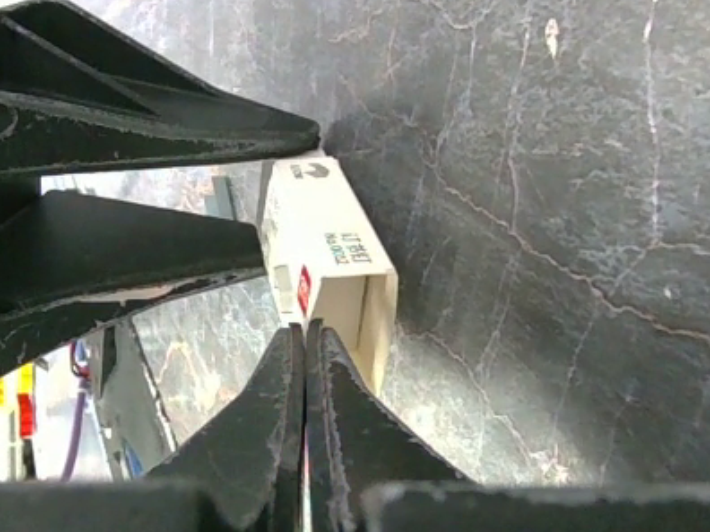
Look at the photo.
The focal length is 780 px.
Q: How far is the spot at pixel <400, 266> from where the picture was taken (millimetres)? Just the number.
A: 169
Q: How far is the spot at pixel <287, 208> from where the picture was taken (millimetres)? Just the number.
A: 168
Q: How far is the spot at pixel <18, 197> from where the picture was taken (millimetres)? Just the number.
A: 205
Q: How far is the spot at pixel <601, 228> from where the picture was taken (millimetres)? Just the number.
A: 117
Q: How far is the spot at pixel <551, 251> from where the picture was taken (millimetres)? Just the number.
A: 127
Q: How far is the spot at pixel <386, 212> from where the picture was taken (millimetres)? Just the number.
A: 174
